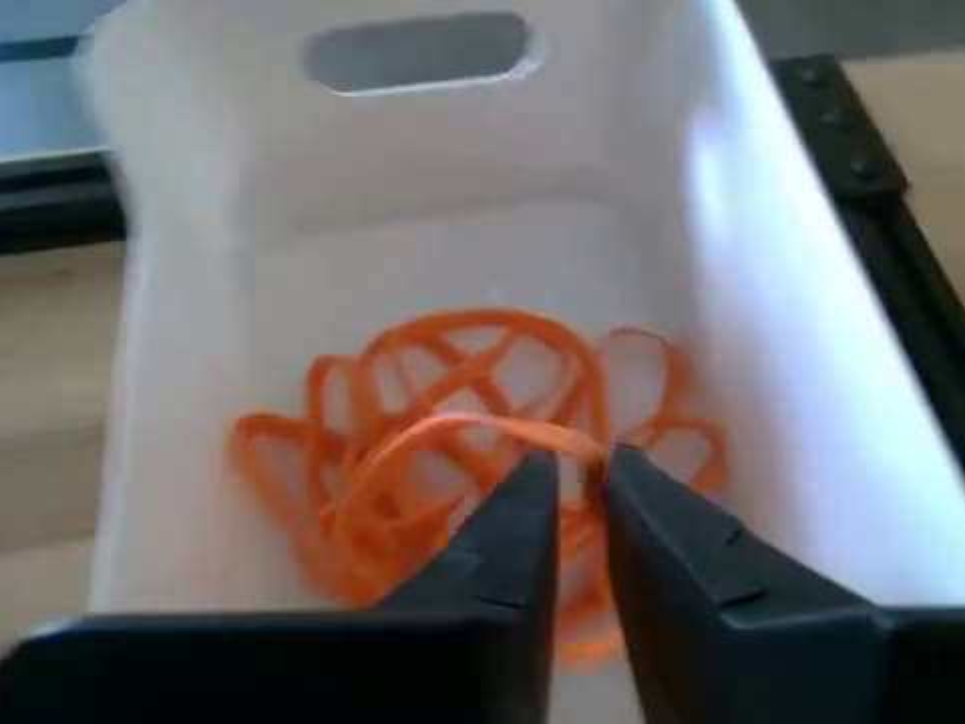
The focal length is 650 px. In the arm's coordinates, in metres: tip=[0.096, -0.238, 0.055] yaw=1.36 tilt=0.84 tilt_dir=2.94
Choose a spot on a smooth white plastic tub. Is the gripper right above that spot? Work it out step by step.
Smooth white plastic tub: pixel (586, 190)
Where the gripper would land: (570, 554)
Offset right in the picture ≈ 0.007 m
Offset up in the picture ≈ 0.106 m
Picture right, in the arm's axes = (cos(yaw), sin(yaw)) = (cos(1.36), sin(1.36)) = (0.209, 0.978)
Picture up, in the arm's axes = (-sin(yaw), cos(yaw)) = (-0.978, 0.209)
Move = offset right × picture right + offset up × picture up = 0.007 × (0.209, 0.978) + 0.106 × (-0.978, 0.209) = (-0.102, 0.029) m
New position = tip + move = (0.096, -0.238) + (-0.102, 0.029) = (-0.006, -0.209) m
Length of the move = √((-0.102)² + 0.029²) = 0.106 m
Lined up (within 0.02 m)? 0.106 ≥ 0.02, so no
